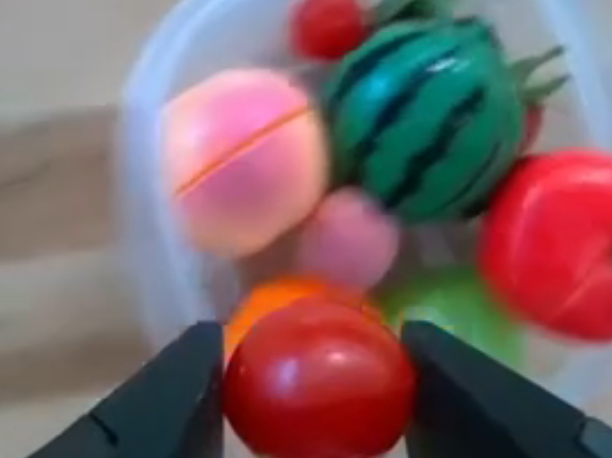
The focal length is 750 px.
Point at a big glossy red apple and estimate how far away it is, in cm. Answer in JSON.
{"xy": [585, 243], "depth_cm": 20.3}
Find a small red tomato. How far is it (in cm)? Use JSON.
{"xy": [317, 392], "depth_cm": 9.2}
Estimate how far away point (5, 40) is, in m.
0.22
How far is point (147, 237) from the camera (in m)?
0.24
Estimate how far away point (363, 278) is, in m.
0.22
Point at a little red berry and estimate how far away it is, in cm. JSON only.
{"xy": [326, 24], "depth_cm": 23.9}
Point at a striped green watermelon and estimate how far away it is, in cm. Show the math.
Location: (420, 115)
Edge pixels: (418, 22), (428, 221)
Span in the image = sqrt((428 - 418)**2 + (221 - 22)**2) = 199 px
Real span ~ 5.8 cm
Distance = focal length * real span / span in the image = 750 * 5.8 / 199 = 21.9 cm
